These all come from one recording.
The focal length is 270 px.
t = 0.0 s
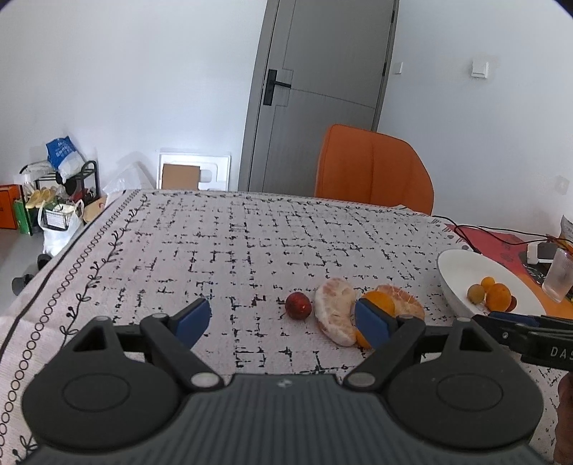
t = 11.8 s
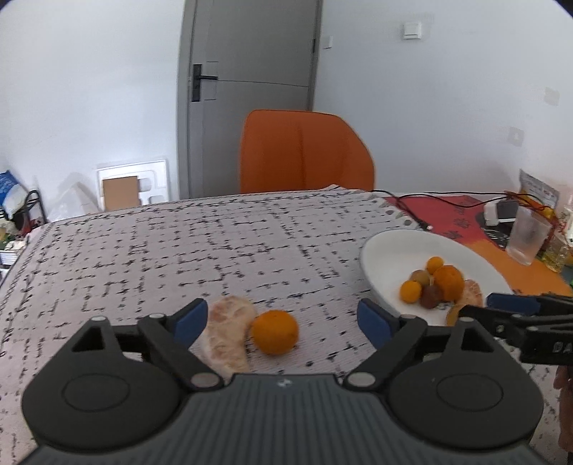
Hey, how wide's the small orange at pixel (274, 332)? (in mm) Side to side, the width of the small orange at pixel (274, 332) is about 38 mm.
